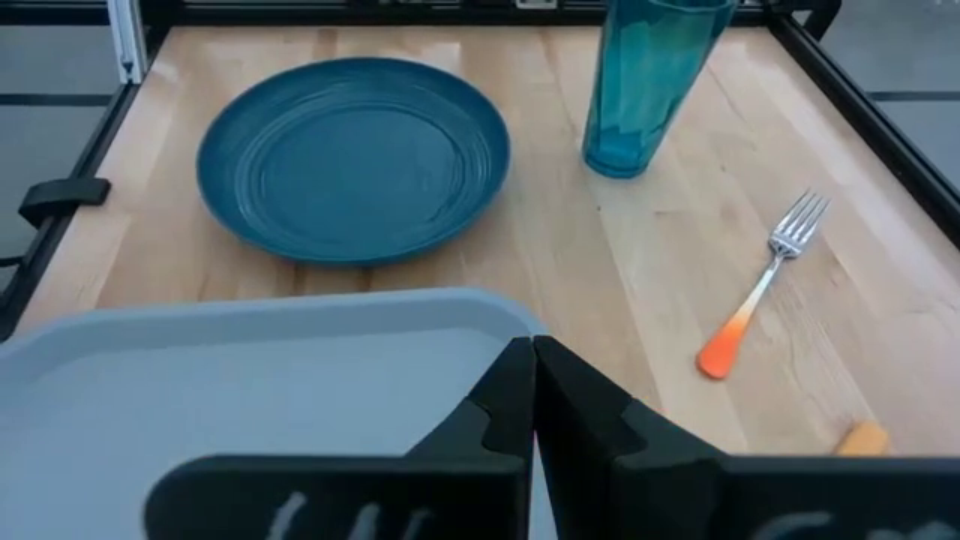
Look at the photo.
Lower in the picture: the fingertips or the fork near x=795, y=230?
The fingertips
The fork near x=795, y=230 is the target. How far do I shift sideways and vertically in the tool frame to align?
0.246 meters right, 0.051 meters down
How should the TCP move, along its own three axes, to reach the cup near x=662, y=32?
0.108 meters right, 0.092 meters up, 0.263 meters forward
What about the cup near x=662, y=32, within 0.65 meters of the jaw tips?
Yes
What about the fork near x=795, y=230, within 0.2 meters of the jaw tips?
No
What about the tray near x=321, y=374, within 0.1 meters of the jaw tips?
No
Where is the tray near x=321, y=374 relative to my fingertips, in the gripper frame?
0.112 meters left, 0.111 meters down, 0.168 meters forward
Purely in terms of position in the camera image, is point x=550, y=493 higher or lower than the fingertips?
Lower
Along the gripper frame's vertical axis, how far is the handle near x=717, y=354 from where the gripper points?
0.111 meters down
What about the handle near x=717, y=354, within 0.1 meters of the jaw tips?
No
